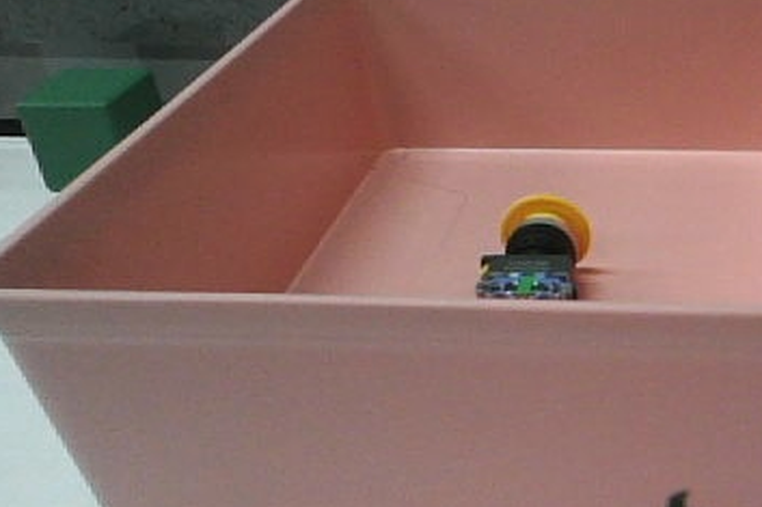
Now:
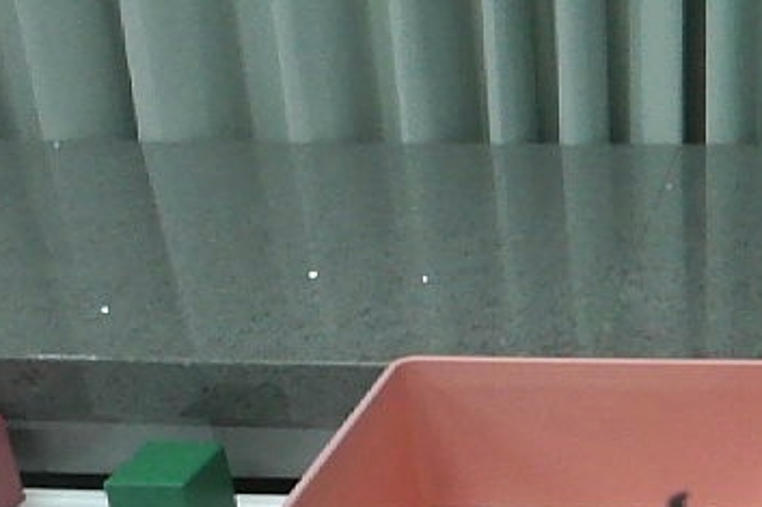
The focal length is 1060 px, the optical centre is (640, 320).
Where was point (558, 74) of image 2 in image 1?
out of view
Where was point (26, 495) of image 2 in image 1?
out of view
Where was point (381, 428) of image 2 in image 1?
[322, 32]
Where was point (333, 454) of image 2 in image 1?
[262, 40]
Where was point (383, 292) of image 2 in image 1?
out of view
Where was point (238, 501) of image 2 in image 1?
hidden
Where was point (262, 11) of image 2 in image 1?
out of view
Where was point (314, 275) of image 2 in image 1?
out of view
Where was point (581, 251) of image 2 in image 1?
out of view
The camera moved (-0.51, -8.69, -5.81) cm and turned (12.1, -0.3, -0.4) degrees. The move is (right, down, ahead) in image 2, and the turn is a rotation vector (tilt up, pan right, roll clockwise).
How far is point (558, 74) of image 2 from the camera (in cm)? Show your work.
Same point in image 1: out of view, so can't triangulate
Depth by eye ≈ 122.6 cm
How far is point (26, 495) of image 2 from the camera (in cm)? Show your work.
Same point in image 1: out of view, so can't triangulate
Depth by eye ≈ 68.5 cm
